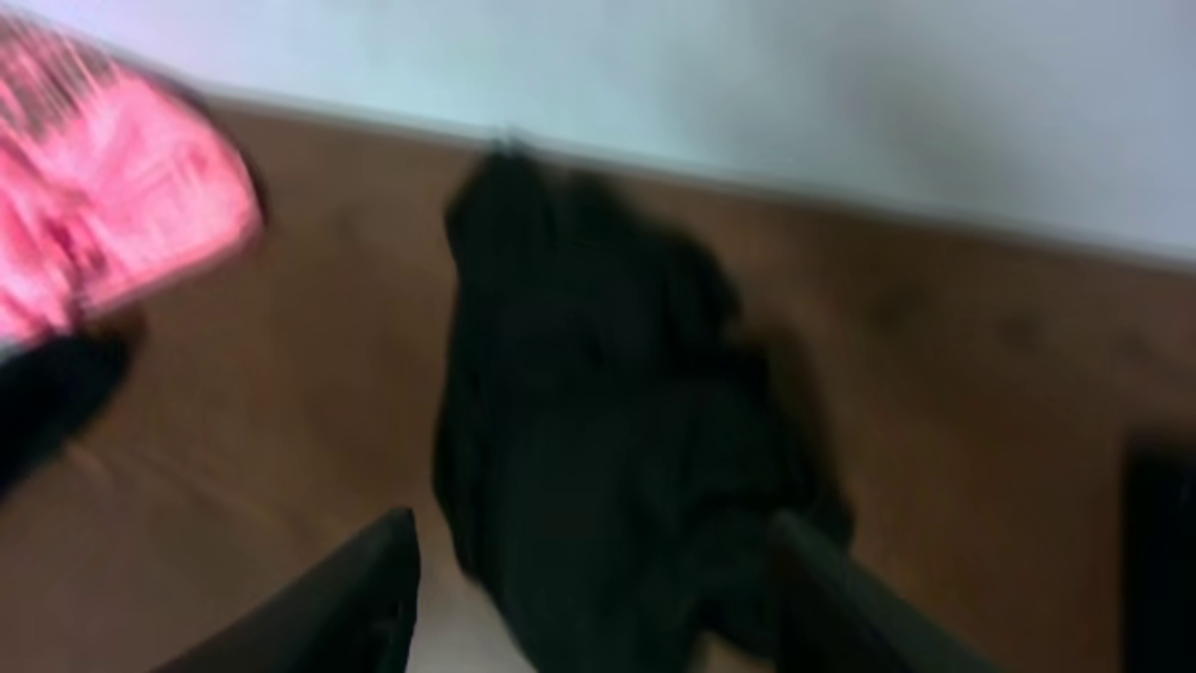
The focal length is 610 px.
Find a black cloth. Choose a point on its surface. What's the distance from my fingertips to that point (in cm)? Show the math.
Where the fingertips would meet: at (591, 556), depth ≈ 9.5 cm
Black cloth: at (621, 466), depth ≈ 39.6 cm
Forward = object depth − fingertip depth = 39.6 − 9.5 = 30.1 cm
Right of the fingertips ≈ 1.9 cm
Down from the fingertips ≈ 5.2 cm
Distance = √(forward² + right² + down²) = √(30.1² + 1.9² + 5.2²) = 30.6 cm
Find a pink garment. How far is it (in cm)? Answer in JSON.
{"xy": [126, 187], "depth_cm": 53.9}
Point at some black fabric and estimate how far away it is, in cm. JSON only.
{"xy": [60, 380], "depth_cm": 45.8}
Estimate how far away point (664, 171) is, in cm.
50.7
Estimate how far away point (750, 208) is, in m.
0.488
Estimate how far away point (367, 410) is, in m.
0.464
